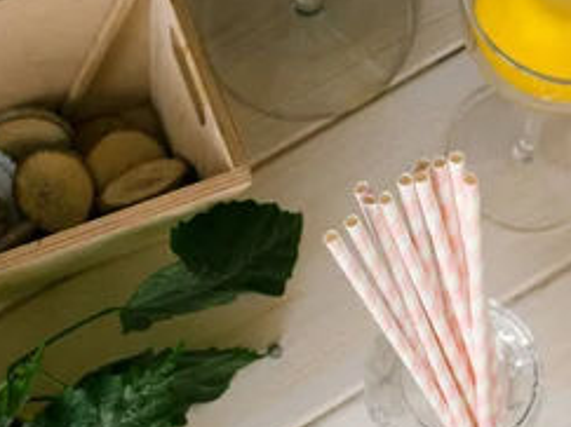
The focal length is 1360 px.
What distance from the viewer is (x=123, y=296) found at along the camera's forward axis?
0.94 meters

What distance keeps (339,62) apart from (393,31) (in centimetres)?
5

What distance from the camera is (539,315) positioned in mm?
915

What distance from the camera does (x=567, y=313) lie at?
915 millimetres

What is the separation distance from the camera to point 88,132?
37.9 inches

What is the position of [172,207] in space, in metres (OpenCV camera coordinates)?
(-0.07, 0.00, 0.81)

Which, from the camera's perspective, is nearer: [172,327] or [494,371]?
[494,371]

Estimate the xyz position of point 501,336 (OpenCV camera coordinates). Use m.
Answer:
(0.14, 0.08, 0.87)

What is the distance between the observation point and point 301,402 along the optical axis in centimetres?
91

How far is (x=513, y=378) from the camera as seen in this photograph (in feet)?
2.84

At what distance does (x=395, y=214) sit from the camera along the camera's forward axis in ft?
2.07

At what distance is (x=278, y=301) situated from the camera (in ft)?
3.04

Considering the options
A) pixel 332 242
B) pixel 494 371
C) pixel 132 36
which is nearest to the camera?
pixel 332 242

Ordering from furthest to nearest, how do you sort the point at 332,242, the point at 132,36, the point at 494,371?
the point at 132,36 → the point at 494,371 → the point at 332,242

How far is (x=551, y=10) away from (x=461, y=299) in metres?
0.18

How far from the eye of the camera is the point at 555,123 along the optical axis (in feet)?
3.12

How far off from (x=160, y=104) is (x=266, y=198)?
99 mm

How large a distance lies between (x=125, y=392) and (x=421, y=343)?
16 centimetres

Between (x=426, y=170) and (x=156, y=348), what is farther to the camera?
(x=156, y=348)

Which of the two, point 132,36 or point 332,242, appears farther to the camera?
point 132,36

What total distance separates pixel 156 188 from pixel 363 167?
0.16 m

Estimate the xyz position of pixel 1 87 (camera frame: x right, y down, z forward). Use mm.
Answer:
(-191, -85, 928)

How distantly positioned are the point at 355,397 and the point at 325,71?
0.23m
